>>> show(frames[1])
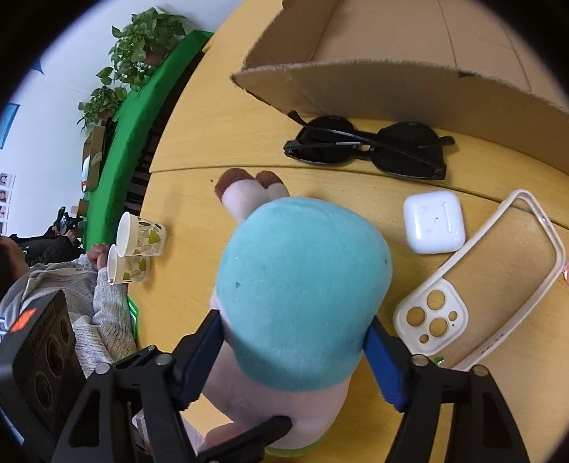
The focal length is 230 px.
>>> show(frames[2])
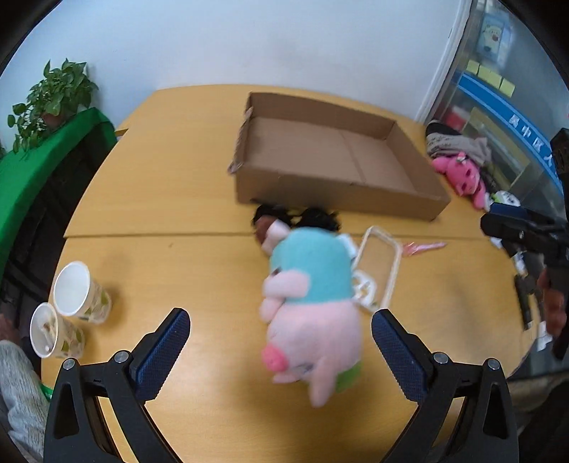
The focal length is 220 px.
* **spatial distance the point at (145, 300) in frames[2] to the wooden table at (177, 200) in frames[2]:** 6.0 inches.
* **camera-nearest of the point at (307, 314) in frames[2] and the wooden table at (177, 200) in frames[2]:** The point at (307, 314) in frames[2].
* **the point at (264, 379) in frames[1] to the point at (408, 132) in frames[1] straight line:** 7.4 inches.
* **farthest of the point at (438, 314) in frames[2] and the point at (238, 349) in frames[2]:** The point at (438, 314) in frames[2].
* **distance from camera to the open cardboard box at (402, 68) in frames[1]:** 3.5 inches.
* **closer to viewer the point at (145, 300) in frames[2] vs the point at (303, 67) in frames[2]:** The point at (145, 300) in frames[2].
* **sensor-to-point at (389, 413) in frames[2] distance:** 6.4 inches.
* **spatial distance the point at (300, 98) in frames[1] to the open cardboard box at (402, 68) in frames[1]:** 3.8 inches.
